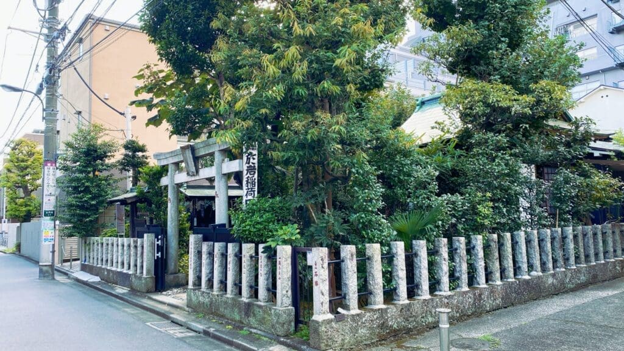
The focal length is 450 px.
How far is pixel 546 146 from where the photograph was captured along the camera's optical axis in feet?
37.8

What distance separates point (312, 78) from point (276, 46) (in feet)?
2.80

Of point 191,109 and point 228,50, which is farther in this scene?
point 191,109

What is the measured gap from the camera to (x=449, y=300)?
8.09 metres

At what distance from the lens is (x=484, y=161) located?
1002 centimetres

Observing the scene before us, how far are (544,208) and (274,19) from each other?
806cm

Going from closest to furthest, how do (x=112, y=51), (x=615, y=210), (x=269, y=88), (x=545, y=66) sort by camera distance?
(x=269, y=88) < (x=545, y=66) < (x=615, y=210) < (x=112, y=51)

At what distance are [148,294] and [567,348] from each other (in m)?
10.2

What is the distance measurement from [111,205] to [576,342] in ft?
60.9

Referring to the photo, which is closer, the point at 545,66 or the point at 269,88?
the point at 269,88

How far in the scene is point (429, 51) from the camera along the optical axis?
12.6 meters

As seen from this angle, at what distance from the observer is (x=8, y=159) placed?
1339 inches

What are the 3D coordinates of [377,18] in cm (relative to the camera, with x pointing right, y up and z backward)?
(130, 312, -891)

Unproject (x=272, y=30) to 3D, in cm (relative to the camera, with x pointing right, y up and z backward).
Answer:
(-75, 278, -855)

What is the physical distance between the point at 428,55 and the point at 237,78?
575cm

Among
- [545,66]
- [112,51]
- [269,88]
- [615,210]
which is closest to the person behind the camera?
[269,88]

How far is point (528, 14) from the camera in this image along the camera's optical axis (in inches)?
482

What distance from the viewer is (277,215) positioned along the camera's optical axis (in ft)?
27.6

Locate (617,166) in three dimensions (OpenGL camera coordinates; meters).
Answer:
(11.03, 0.32, -16.14)

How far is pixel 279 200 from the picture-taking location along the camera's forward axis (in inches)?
336

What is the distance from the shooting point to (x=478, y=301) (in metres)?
8.55

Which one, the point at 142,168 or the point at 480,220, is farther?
the point at 142,168

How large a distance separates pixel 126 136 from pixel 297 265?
16.6 metres
